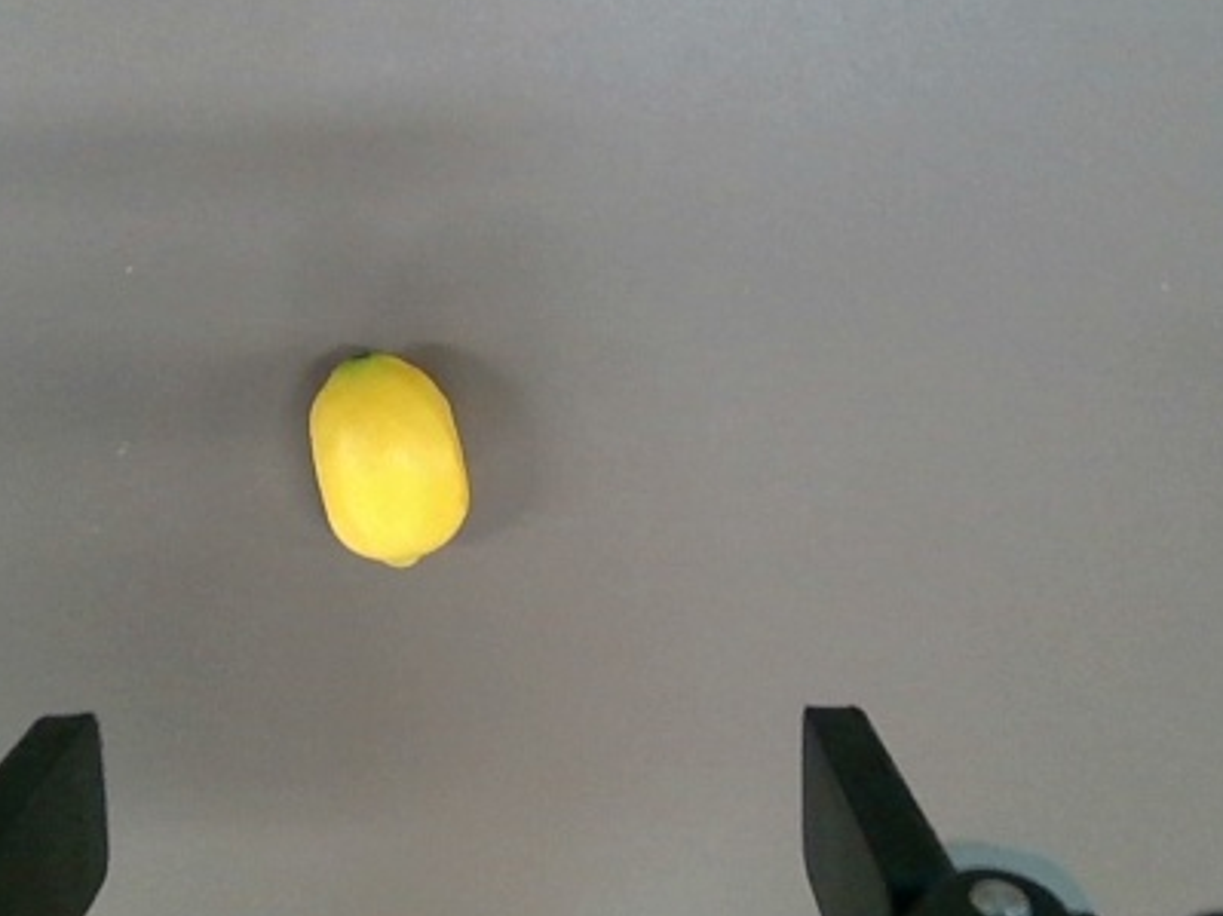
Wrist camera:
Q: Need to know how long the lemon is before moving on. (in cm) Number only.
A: 8.6
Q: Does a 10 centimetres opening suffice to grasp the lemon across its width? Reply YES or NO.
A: YES
